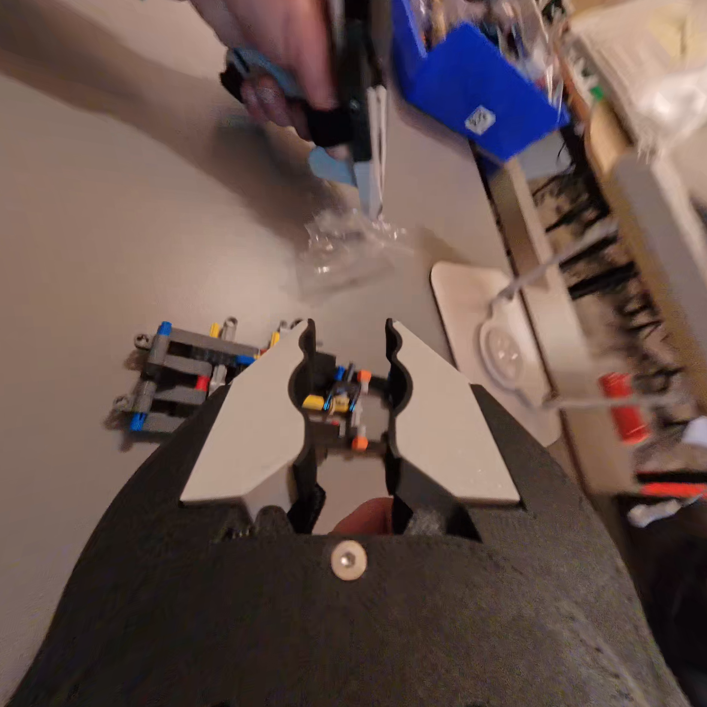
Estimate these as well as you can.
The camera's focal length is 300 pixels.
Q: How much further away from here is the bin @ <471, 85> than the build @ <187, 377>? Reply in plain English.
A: Approximately 241 mm.
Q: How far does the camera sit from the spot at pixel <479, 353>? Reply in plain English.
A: Its depth is about 335 mm.
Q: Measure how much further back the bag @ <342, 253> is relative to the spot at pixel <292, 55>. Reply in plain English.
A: Around 85 mm, I think.
